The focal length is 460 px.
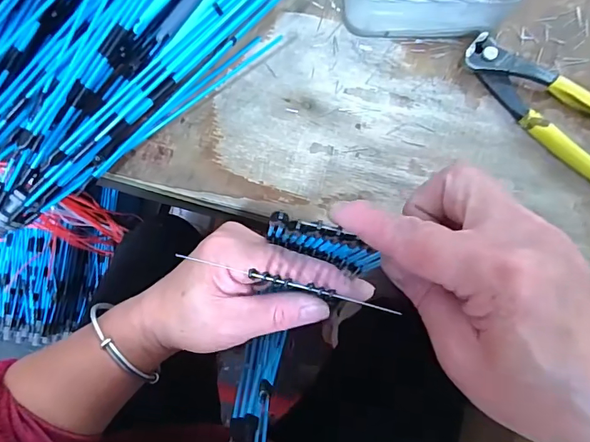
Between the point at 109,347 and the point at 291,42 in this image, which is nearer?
the point at 109,347

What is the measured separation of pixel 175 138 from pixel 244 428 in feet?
0.657

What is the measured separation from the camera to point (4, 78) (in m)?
0.283

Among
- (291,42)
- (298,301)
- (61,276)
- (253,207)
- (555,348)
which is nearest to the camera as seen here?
(555,348)

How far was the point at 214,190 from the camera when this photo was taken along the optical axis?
0.319 m

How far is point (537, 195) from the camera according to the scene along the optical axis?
34.3 centimetres

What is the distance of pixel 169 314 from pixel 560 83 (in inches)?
12.20

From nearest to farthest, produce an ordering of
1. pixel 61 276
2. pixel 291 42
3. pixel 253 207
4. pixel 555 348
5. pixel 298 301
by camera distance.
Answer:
1. pixel 555 348
2. pixel 298 301
3. pixel 253 207
4. pixel 291 42
5. pixel 61 276

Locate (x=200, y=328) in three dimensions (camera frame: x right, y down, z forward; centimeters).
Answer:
(-5.2, 5.9, 24.3)

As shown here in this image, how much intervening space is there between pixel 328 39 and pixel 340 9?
2.5 cm

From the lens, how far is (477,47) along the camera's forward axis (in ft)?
1.144

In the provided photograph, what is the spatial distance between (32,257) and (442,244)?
2.133ft

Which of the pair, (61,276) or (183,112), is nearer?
(183,112)

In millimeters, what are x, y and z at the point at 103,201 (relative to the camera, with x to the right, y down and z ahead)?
(-339, -33, 782)

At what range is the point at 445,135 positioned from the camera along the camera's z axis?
34.8 centimetres

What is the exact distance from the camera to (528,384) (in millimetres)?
154

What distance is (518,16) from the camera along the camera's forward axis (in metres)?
0.374

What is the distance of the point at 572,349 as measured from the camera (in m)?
0.150

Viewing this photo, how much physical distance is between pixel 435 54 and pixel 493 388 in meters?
0.268

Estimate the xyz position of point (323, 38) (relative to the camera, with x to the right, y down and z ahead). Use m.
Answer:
(0.019, -0.135, 0.357)

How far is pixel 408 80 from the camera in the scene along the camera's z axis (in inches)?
13.94

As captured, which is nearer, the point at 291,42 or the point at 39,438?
the point at 39,438

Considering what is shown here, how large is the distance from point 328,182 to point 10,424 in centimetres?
24.9
